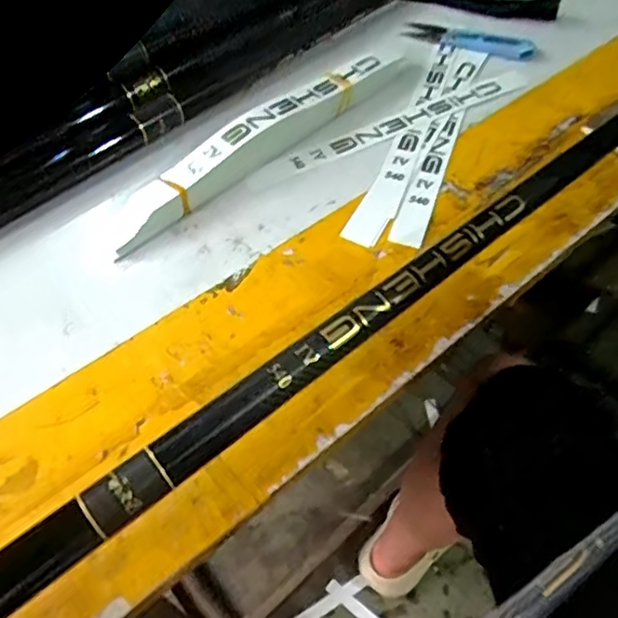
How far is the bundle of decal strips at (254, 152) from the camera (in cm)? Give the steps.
Endpoints: (115, 249), (401, 60)
True span ≈ 22.4 cm
Apparent span = √((401 − 115)² + (249 − 60)²) = 343 px
Focal length ≈ 590 px
Depth = focal length × true span ÷ apparent span = 590 × 22.4 ÷ 343 = 38.5 cm
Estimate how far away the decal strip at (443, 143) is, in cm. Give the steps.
Endpoints: (472, 51), (403, 245)
True span ≈ 14.0 cm
Apparent span = √((472 − 403)² + (245 − 51)²) = 206 px
Depth = focal length × true span ÷ apparent span = 590 × 14.0 ÷ 206 = 40.1 cm
